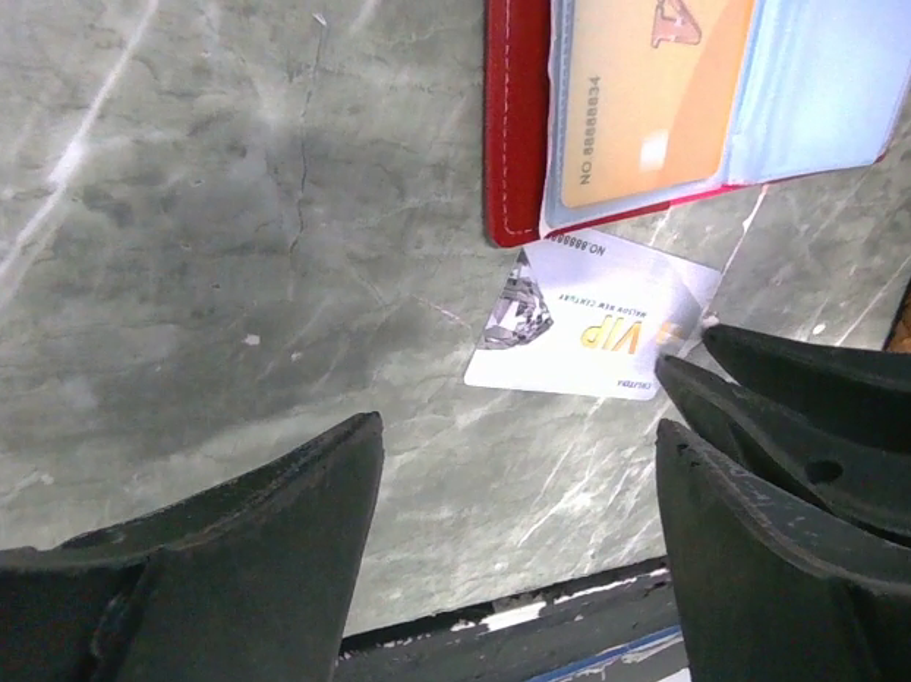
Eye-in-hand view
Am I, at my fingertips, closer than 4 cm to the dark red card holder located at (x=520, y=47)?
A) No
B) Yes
A
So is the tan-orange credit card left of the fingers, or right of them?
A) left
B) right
B
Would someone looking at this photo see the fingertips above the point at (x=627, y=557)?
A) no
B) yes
B
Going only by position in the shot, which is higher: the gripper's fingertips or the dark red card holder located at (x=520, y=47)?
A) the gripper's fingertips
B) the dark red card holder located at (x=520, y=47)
B
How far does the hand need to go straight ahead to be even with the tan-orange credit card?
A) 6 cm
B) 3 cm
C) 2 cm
A
